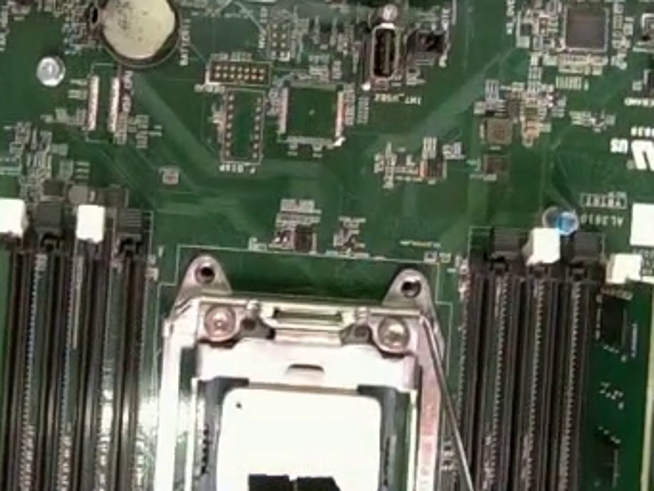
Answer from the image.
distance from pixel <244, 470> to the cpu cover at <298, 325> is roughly 0.04 metres
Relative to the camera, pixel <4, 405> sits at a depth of 0.20 metres.
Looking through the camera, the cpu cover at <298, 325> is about 0.20 metres away.
